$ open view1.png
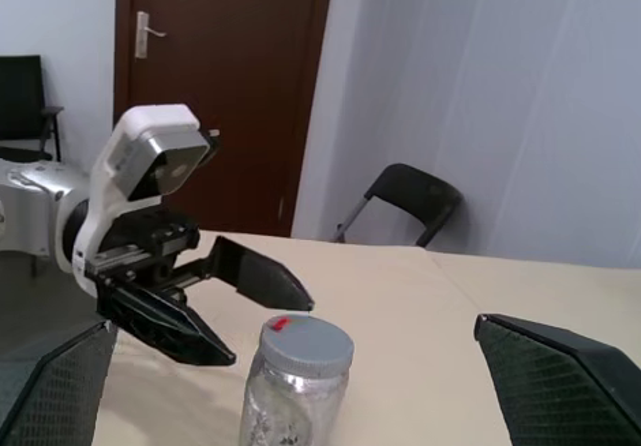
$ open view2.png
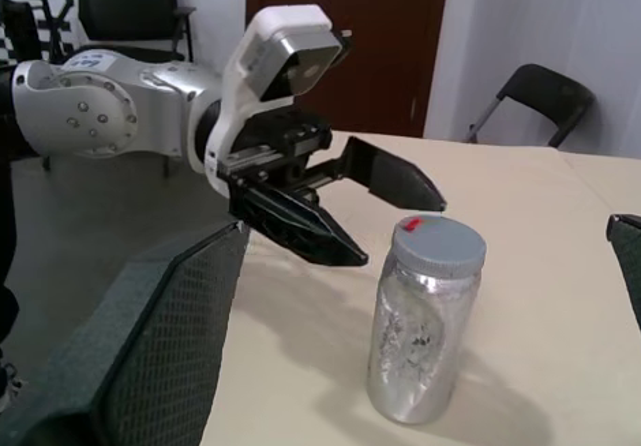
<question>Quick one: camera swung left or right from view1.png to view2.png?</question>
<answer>left</answer>
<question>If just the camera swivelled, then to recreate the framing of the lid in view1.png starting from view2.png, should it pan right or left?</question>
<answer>right</answer>
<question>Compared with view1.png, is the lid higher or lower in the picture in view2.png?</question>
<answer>higher</answer>
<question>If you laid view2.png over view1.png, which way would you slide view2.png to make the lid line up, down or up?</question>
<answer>down</answer>
